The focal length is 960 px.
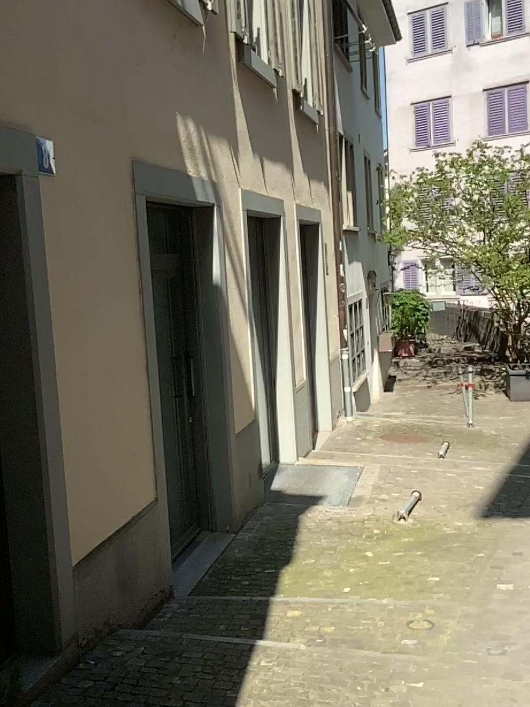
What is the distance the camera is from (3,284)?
3.96 m

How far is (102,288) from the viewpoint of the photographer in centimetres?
488

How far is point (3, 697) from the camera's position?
2.23m

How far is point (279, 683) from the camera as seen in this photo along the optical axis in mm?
4083

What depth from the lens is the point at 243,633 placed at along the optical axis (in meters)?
4.77

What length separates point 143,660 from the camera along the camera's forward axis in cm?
434

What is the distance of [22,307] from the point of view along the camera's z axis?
397 centimetres

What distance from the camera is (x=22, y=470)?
4035 mm

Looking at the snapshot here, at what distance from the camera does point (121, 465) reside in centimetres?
498

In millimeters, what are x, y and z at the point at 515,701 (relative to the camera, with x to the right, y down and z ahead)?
(992, 1381, 3879)

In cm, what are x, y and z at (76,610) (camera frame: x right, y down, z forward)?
(-84, 114, 426)
